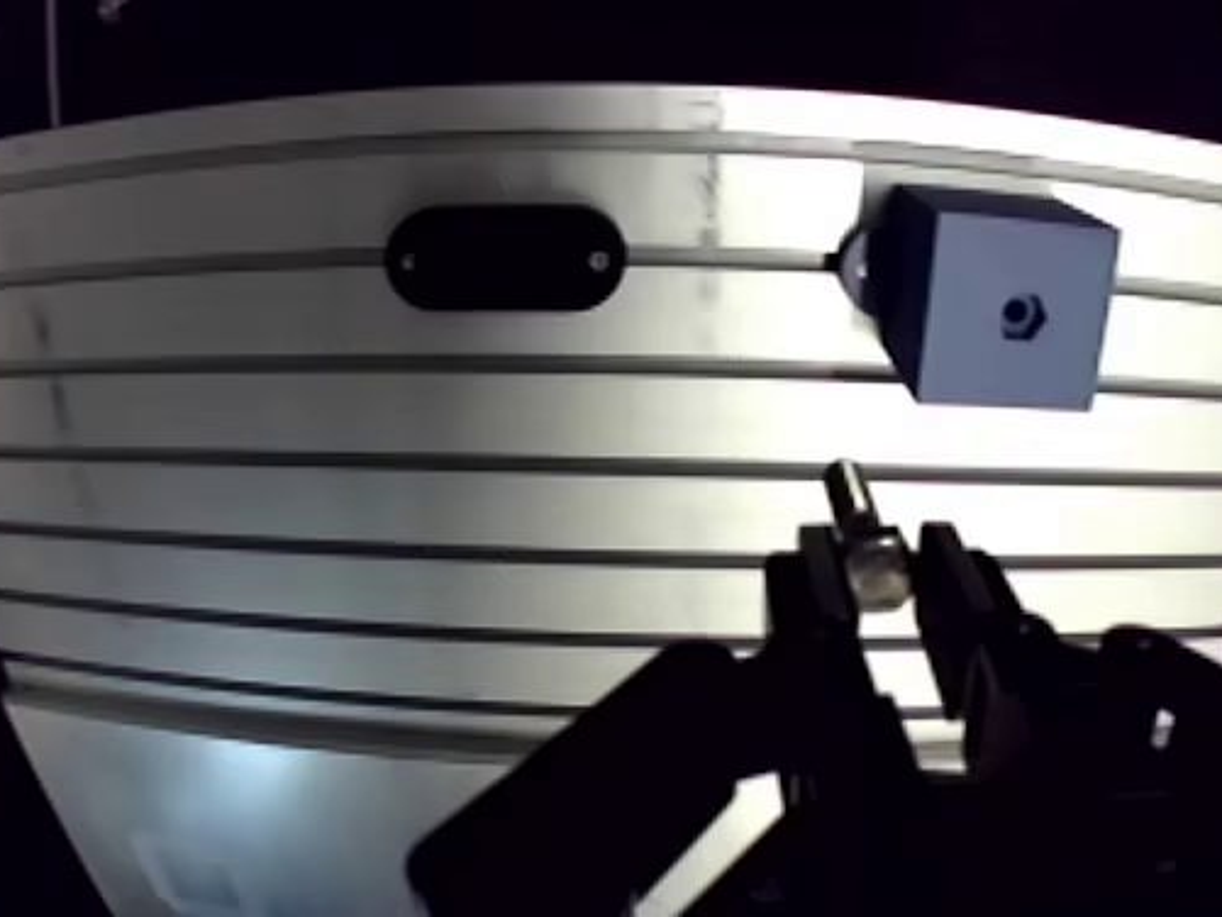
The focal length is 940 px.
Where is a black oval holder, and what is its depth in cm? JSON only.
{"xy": [506, 254], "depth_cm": 37.3}
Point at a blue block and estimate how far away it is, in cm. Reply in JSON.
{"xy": [1003, 306], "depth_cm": 33.3}
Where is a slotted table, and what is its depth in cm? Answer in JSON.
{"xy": [367, 501], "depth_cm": 43.9}
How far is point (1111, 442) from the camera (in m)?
0.44
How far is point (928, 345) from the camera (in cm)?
33.9
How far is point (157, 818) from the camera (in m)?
0.53
